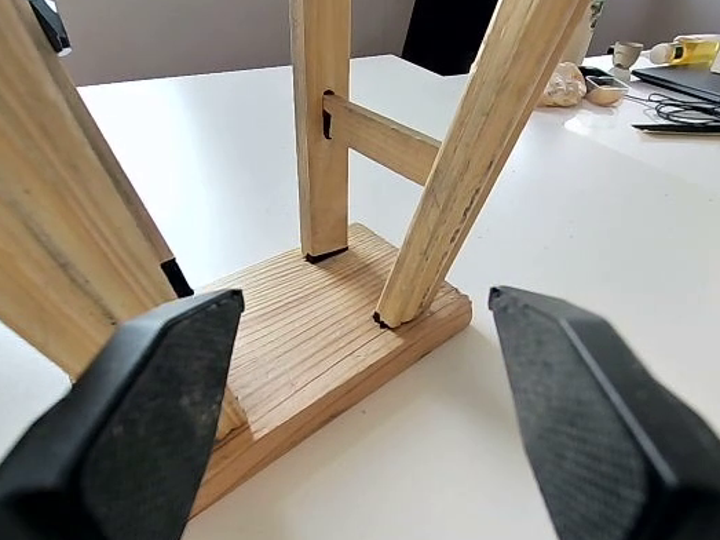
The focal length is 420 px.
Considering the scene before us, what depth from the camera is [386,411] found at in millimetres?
242

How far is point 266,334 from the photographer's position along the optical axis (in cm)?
25.4

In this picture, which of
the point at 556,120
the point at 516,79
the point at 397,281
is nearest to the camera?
the point at 516,79

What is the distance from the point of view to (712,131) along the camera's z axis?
1.842 feet

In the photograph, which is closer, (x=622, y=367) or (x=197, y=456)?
(x=622, y=367)

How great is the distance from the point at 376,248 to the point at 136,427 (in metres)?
0.267

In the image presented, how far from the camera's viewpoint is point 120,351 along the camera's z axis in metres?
0.067

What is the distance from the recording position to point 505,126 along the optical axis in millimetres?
154

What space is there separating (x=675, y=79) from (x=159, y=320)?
0.942m

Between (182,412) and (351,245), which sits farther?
(351,245)

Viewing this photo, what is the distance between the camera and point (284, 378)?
0.227 meters

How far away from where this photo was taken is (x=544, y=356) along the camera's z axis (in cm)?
7.3

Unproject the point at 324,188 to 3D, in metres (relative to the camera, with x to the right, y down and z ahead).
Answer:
(-0.024, -0.055, 0.283)

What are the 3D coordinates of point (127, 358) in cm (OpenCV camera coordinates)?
(-3.5, 1.4, 6.6)

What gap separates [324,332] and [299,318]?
0.80 inches

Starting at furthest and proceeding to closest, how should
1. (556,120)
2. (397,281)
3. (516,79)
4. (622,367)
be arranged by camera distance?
(556,120)
(397,281)
(516,79)
(622,367)

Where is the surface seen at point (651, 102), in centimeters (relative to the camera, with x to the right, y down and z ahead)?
(47.5, -27.2, 66.0)

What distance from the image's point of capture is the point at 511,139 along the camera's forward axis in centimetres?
16.1

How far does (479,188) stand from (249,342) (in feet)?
0.518

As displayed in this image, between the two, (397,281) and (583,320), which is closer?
(583,320)

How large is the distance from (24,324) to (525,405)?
5.63 inches

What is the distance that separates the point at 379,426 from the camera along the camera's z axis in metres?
0.234

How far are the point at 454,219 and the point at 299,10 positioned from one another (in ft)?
0.452
